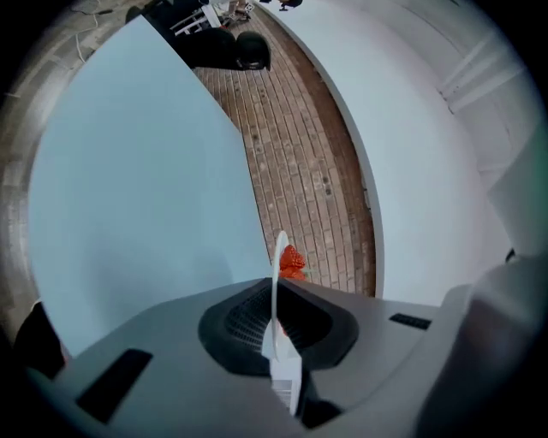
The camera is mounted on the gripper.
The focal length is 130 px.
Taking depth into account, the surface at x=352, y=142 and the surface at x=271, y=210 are 66.2 centimetres apart.
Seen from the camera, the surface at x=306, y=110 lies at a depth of 68.1 centimetres.
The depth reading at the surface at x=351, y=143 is 66.4 centimetres.
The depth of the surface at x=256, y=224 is 68.0 centimetres.
